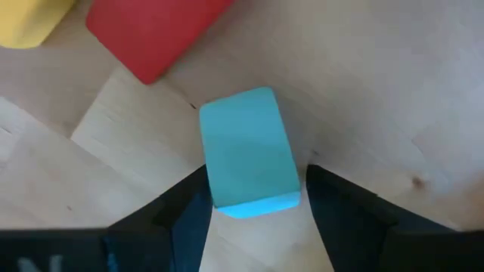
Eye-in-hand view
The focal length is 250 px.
The camera is separated from the pale teal block seen at column 247, row 154 by 9 cm.
Side to side, the width of the pale teal block seen at column 247, row 154 is about 3 cm.
The maximum extent of the pale teal block seen at column 247, row 154 is roughly 5 cm.
